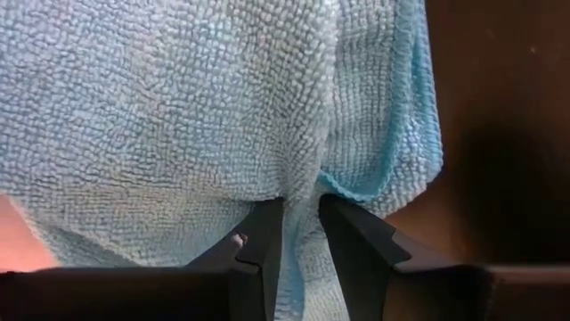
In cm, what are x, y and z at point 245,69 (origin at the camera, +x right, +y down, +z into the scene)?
(-1.2, -2.7, 8.7)

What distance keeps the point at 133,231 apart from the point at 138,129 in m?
0.041

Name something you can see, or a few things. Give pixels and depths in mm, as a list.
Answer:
- turquoise towel (303, 193): 98 mm

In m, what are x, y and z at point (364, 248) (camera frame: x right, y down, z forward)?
(0.020, 0.022, 0.072)

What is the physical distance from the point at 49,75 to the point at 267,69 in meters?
0.066

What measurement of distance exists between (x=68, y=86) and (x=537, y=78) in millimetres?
143

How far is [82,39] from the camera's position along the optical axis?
85 mm

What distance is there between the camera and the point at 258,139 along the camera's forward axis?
9.6 centimetres

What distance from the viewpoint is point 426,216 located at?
0.105m

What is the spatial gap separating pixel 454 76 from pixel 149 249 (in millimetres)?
126

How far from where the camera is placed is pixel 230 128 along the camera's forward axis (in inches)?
3.73

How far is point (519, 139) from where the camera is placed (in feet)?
0.302

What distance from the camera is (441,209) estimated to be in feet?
0.340

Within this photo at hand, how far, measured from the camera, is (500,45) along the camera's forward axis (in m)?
0.087

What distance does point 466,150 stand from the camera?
0.317 feet
